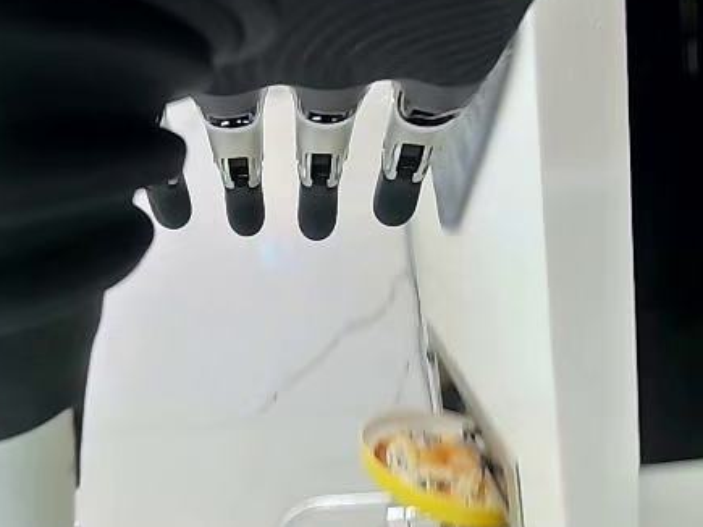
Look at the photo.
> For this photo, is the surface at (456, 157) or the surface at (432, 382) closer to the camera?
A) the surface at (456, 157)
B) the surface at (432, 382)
A)
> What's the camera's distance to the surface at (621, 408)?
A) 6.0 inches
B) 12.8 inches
B)
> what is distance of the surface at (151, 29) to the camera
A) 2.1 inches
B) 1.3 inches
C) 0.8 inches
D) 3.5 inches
A)
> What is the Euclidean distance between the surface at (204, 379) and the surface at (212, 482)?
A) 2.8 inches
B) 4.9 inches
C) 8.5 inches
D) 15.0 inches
C)
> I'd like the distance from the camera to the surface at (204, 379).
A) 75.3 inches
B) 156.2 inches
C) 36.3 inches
C)
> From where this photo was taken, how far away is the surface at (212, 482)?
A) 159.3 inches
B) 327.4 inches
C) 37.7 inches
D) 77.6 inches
C)
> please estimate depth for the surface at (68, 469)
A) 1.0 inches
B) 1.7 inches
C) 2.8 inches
C)
